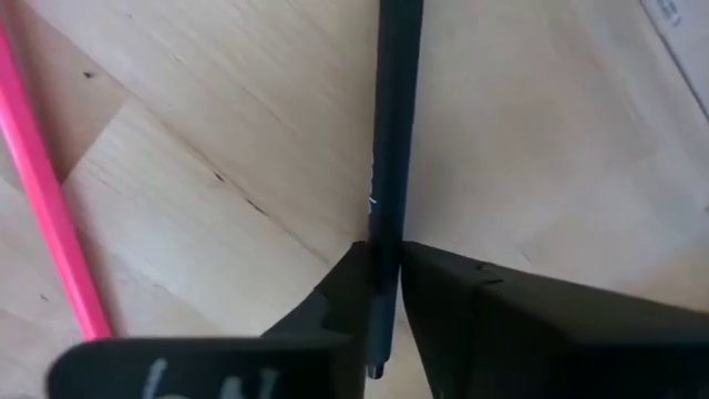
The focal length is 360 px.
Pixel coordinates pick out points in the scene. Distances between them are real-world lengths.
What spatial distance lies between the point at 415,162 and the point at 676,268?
9.4 centimetres

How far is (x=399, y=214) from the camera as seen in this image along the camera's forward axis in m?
0.100

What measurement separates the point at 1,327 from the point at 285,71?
0.448 ft

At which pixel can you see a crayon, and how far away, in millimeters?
[44,188], 99 millimeters

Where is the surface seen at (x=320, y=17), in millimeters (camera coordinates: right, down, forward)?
(-8, -43, 86)

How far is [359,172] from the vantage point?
0.333 ft

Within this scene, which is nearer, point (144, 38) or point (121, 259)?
point (144, 38)

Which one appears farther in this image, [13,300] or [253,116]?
[13,300]

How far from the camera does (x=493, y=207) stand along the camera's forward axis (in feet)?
0.347

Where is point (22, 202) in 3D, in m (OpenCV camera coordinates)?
(-0.099, 0.001, 0.106)

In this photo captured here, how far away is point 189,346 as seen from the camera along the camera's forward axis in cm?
3.4

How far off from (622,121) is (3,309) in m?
0.203

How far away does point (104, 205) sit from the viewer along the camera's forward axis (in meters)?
0.106

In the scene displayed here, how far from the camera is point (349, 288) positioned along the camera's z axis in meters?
0.073

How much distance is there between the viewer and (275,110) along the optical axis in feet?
0.310

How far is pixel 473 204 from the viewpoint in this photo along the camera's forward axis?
0.105m

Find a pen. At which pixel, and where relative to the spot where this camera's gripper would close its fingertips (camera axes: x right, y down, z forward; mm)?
(393, 133), offset (-1, -35, -17)

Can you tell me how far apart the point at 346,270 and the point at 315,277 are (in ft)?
0.120

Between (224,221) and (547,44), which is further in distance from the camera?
(224,221)
